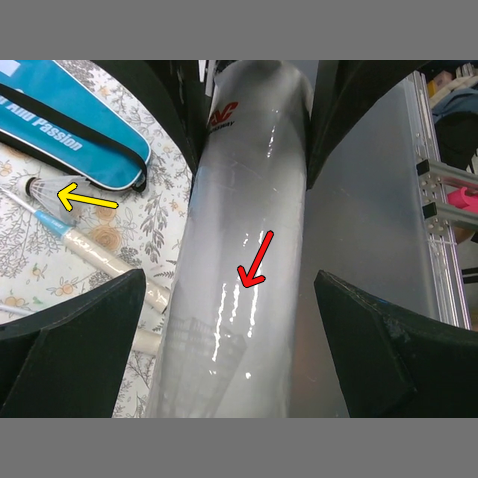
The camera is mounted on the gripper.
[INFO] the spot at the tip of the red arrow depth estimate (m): 0.120
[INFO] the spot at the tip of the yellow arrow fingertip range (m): 0.289
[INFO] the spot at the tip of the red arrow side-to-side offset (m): 0.007 to the right
